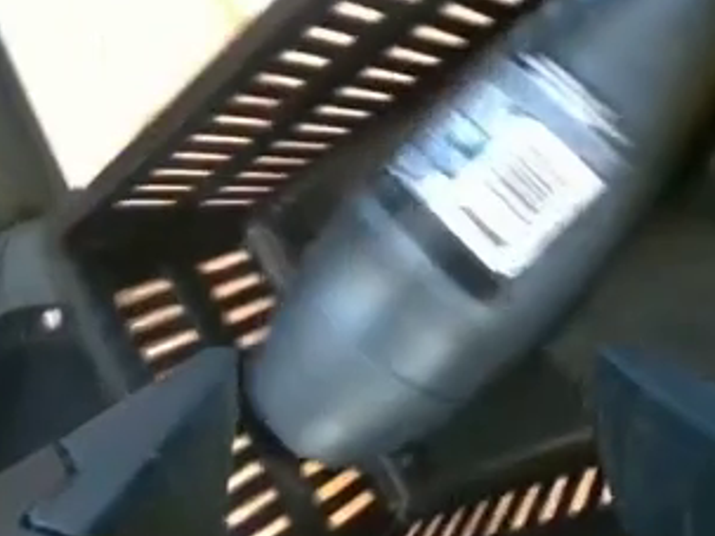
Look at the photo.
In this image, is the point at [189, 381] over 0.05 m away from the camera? Yes
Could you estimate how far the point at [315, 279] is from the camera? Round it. 0.15 m
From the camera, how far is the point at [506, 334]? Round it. 0.14 m
